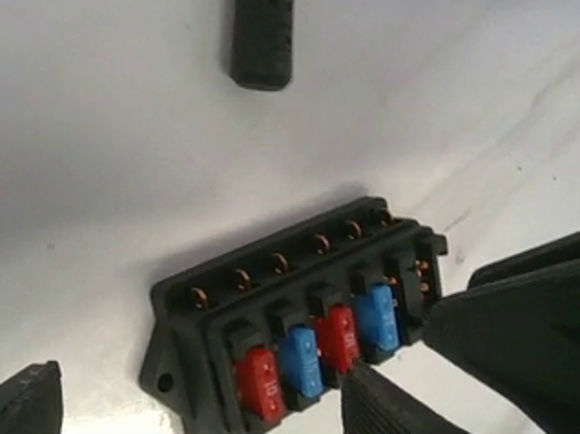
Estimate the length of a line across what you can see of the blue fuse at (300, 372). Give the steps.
Real size ≈ 1.9 cm
Endpoints: (295, 329), (304, 396)
Apparent size = √((304 - 295)² + (396 - 329)²) = 68 px
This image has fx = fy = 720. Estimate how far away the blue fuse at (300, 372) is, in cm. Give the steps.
Distance = focal length · real size / apparent size = 720 · 1.9 / 68 = 20.1 cm
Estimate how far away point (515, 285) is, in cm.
15.9
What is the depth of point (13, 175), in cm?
17.9
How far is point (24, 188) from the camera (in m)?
0.181
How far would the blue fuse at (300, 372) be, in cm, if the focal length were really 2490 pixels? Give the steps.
Distance = focal length · real size / apparent size = 2490 · 1.9 / 68 = 69.6 cm
